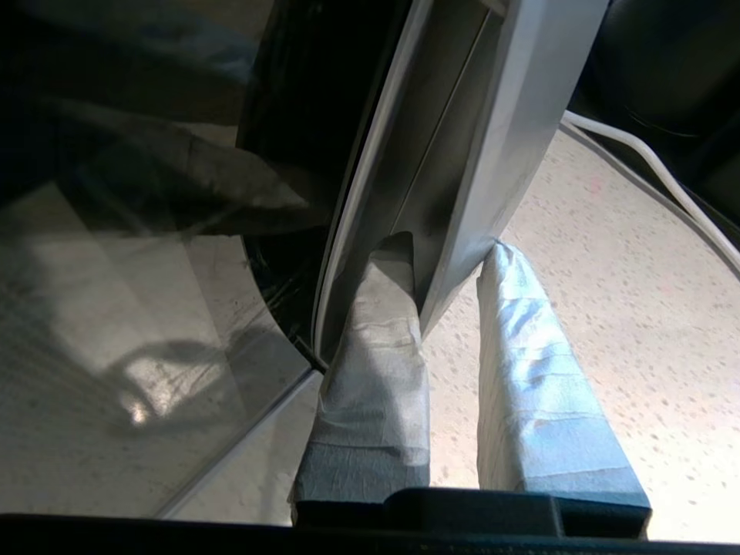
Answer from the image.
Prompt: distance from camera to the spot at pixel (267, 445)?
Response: 252 mm

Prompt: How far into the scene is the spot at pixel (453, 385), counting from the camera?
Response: 274 mm

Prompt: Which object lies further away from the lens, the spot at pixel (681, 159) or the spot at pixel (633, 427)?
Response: The spot at pixel (681, 159)

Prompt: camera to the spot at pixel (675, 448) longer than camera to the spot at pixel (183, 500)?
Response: Yep

